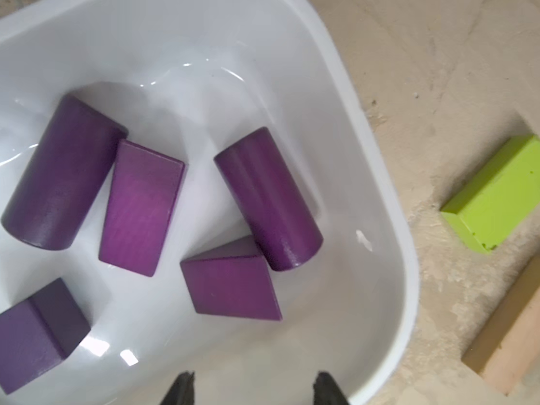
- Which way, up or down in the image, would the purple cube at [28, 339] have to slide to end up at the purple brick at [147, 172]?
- up
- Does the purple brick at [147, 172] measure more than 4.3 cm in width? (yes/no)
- no
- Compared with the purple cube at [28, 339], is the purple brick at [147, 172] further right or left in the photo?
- right
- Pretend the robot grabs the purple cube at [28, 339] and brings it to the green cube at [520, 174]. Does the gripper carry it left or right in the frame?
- right
